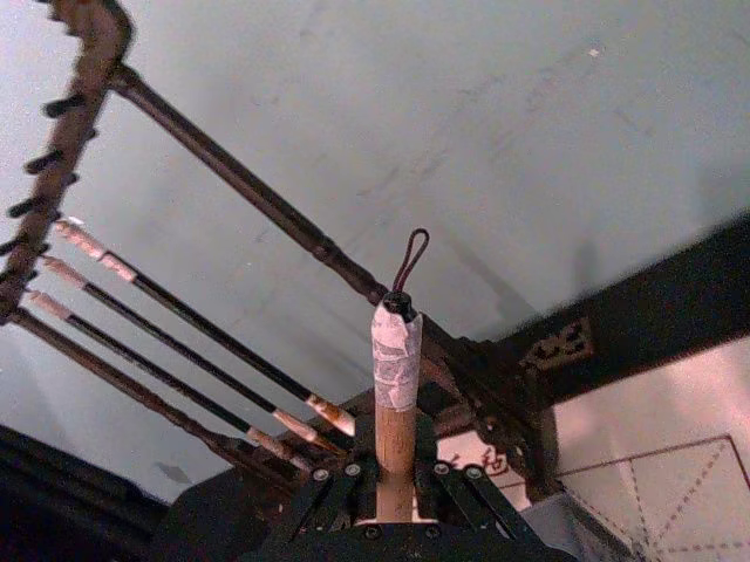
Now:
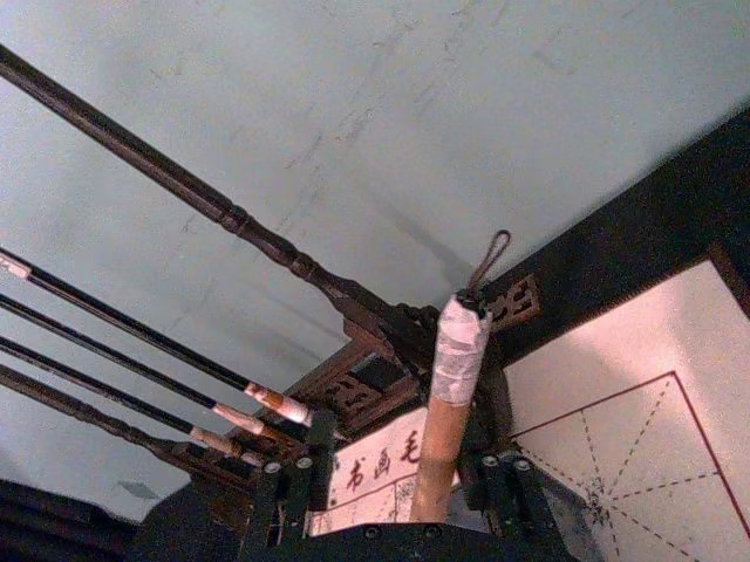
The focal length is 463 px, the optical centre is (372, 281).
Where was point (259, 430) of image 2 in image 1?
[312, 438]
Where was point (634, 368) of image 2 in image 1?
[687, 426]
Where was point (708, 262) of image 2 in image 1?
out of view
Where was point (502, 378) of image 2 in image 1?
[549, 416]
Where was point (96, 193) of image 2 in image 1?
[182, 200]
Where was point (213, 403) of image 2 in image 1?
[274, 408]
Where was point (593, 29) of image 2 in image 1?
[676, 94]
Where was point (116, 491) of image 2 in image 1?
[153, 471]
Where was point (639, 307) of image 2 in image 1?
[697, 366]
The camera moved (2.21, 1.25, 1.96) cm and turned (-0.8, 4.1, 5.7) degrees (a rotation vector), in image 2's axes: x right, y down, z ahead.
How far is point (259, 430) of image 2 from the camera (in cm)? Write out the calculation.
Match in image 1: (312, 438)
Lens distortion: small
Corrected for the turn = (312, 438) rotated by (0.8, -4.1, -5.7) degrees = (294, 439)
Shift in x = 294 − 259 = 35 px
Pixels from centre = 294 − 372 = -78 px
Depth = (focal length × move right − pixels from centre × move ahead) ÷ shift = (463 × 2.21 − (-78) × 1.96) ÷ 35 = (1023.23 − (-152.88)) ÷ 35 = 1176.11 ÷ 35 = 33.6 cm
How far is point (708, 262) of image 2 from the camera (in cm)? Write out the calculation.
Match in image 1: out of view, so can't triangulate
Estimated depth ≈ 23.7 cm
